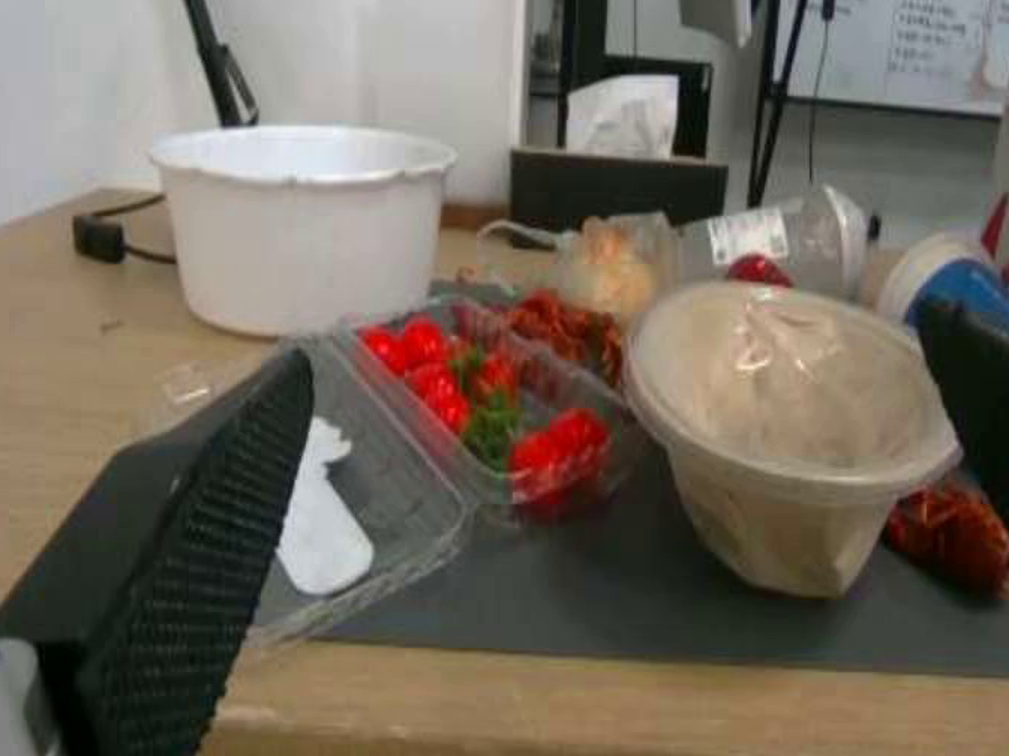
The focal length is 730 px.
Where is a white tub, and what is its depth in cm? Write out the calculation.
Pixel: (306, 225)
Opposite edges: (174, 231), (437, 231)
Apparent size = 437 - 174 = 263 px
True size ≈ 17.9 cm
Depth = focal length × true size / apparent size = 730 × 17.9 / 263 = 49.7 cm
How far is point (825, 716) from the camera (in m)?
0.249
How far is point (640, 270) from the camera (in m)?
0.542
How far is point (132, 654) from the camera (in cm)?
7.1
